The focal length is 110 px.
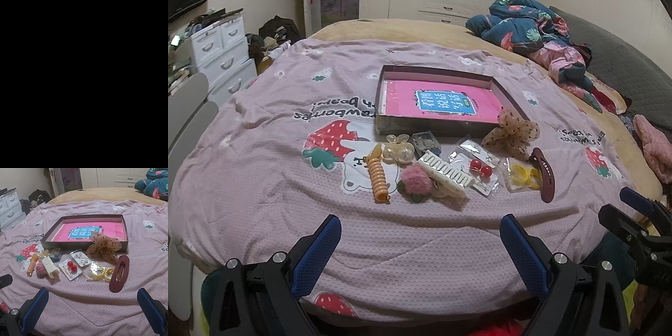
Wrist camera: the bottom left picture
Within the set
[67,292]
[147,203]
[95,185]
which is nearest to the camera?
[67,292]

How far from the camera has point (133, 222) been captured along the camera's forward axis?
441 millimetres

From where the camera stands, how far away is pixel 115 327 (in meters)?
0.167

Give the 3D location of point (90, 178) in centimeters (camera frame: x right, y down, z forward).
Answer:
(11.7, -182.3, 224.9)

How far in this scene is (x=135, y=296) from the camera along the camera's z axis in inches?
7.83

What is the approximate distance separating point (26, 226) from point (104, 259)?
0.541 metres

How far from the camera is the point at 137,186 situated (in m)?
1.133

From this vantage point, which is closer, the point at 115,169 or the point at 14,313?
the point at 14,313

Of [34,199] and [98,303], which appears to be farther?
[34,199]

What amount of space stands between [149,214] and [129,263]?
40.7 centimetres

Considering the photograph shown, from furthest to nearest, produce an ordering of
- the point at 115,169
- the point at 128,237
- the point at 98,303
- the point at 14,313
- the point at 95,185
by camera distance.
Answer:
the point at 95,185 → the point at 115,169 → the point at 128,237 → the point at 98,303 → the point at 14,313

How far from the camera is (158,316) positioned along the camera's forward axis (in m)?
0.058

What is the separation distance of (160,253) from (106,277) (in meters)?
0.201

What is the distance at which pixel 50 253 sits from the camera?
347 mm

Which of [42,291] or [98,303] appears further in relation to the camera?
[98,303]

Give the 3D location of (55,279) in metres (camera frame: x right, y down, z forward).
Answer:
(-0.076, 0.072, 0.282)

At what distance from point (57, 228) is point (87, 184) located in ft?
8.090

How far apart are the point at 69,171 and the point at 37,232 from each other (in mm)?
3519

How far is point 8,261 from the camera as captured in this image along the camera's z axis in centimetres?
38.1

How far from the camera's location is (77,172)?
2.870 metres

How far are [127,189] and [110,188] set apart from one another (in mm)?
276

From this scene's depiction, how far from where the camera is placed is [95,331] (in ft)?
0.568

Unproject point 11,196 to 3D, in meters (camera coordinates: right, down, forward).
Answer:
(-1.099, -0.844, 1.211)
